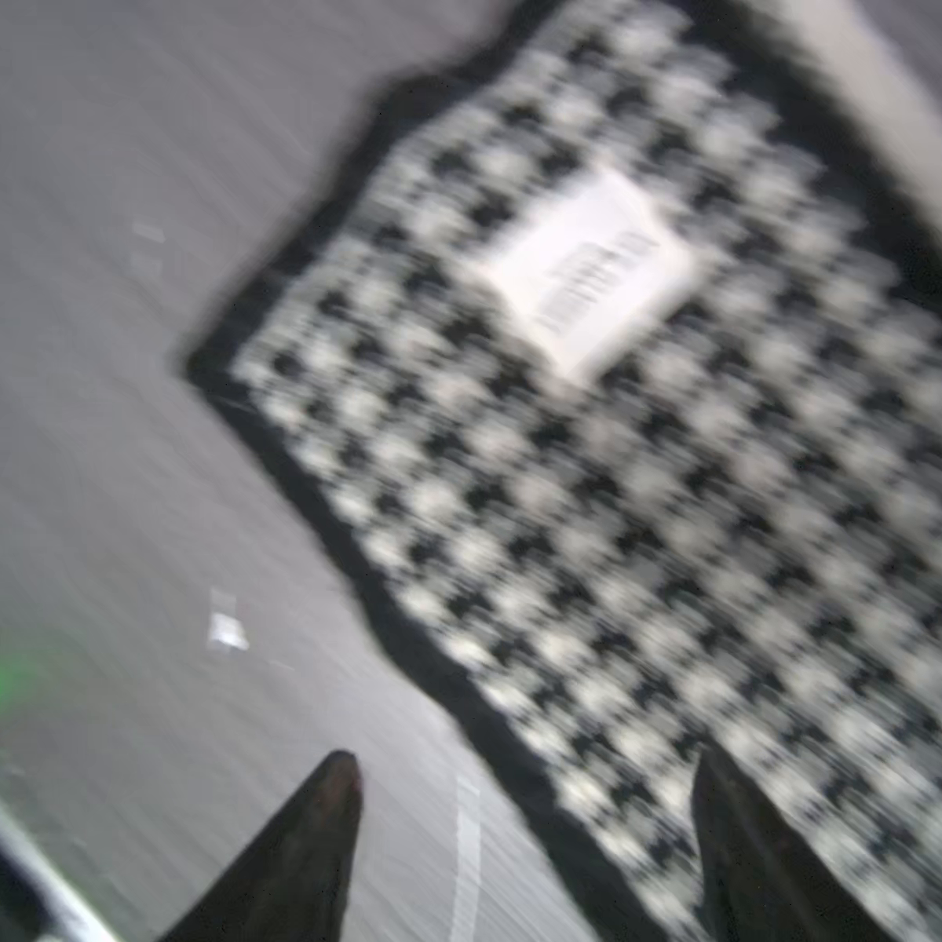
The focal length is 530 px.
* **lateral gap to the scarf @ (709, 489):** 5 centimeters right
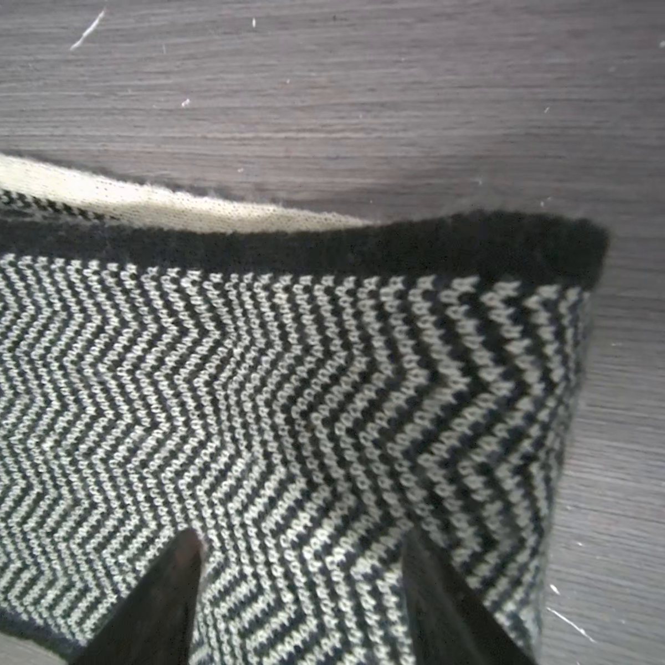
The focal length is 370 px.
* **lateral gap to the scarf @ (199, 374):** 5 centimeters left
